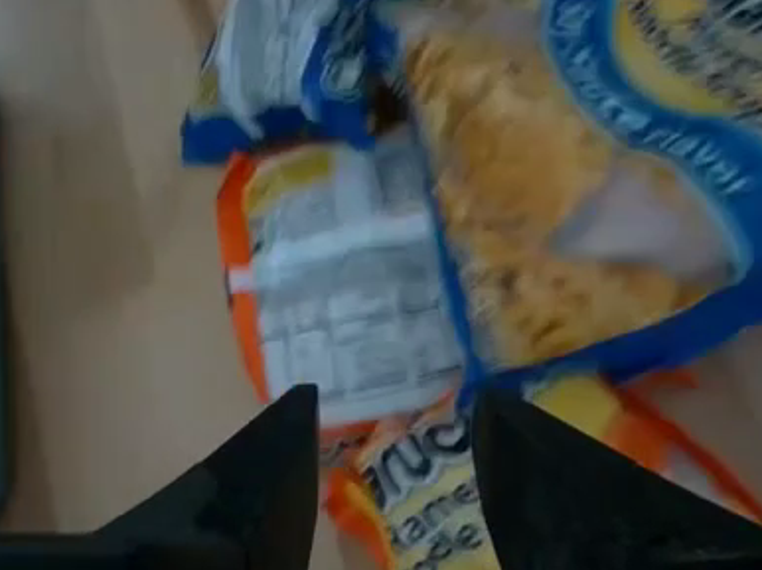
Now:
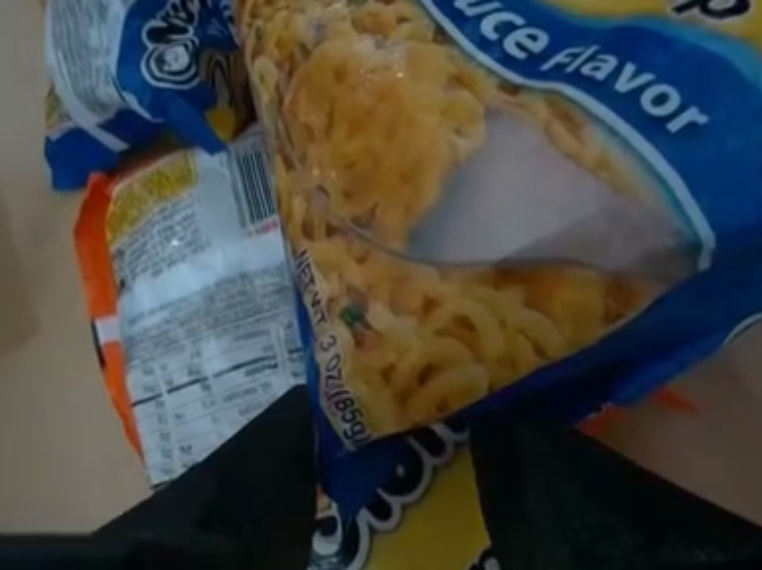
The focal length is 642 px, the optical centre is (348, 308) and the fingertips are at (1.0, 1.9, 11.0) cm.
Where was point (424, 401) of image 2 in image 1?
[546, 345]
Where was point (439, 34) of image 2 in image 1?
[570, 107]
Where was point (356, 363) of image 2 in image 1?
[499, 317]
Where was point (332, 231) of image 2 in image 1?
[489, 228]
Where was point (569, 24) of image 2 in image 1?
[661, 114]
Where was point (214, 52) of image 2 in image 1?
[373, 77]
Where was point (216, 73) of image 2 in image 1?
[370, 92]
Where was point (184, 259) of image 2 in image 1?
[320, 231]
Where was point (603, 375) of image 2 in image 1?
[658, 347]
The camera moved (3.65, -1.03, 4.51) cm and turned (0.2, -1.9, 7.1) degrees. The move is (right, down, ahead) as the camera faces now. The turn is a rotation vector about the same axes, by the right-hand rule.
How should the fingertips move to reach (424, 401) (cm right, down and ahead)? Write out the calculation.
In image 1: (546, 345)
Lens distortion: small
With the camera's turn undone = (546, 345) rotated by (-0.2, 1.9, -7.1) degrees = (573, 321)
Shift in x = 573 - 424 = 149 px
Pixels from centre = 573 - 348 = 225 px
Depth = (focal length * move right - pixels from centre * move ahead) / shift = (642 * 3.65 - 225 * 4.51) / 149 = (2343.3 - 1014.75) / 149 = 1328.55 / 149 = 8.9 cm
Right of the camera = (x - centre x) * depth / focal length = (424 - 348) * 8.9 / 642 = 1.1 cm
Down from the camera = (y - centre y) * depth / focal length = (401 - 308) * 8.9 / 642 = 1.3 cm
Offset = (right, down, depth) - fingertips = (1.1, 1.3, 8.9) - (1.0, 1.9, 11.0) = (0.1, -0.6, -2.1) cm
Would closing now pinch that exact spot? maybe
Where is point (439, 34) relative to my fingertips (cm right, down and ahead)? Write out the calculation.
In image 1: (570, 107)
Lens distortion: small
With the camera's turn undone = (570, 107) rotated by (-0.2, 1.9, -7.1) degrees = (567, 80)
Shift in x = 567 - 439 = 128 px
Pixels from centre = 567 - 348 = 219 px
Depth = (focal length * move right - pixels from centre * move ahead) / shift = (642 * 3.65 - 219 * 4.51) / 128 = (2343.3 - 987.69) / 128 = 1355.61 / 128 = 10.6 cm
Right of the camera = (x - centre x) * depth / focal length = (439 - 348) * 10.6 / 642 = 1.5 cm
Down from the camera = (y - centre y) * depth / focal length = (34 - 308) * 10.6 / 642 = -4.5 cm
Offset = (right, down, depth) - fingertips = (1.5, -4.5, 10.6) - (1.0, 1.9, 11.0) = (0.5, -6.4, -0.4) cm
Would closing now pinch that exact spot? no
